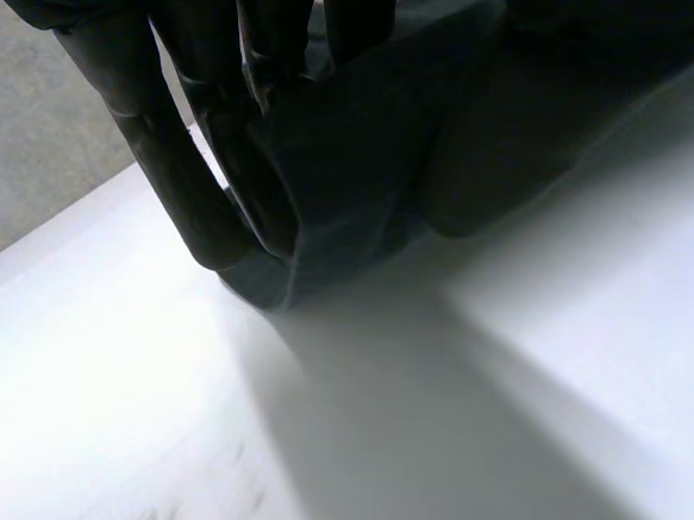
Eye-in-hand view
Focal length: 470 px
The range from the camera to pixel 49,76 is 56.4 centimeters.
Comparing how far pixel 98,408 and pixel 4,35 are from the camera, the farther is pixel 4,35.
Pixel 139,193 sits 52.9 centimeters from the camera.
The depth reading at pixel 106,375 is 30.3 centimeters.
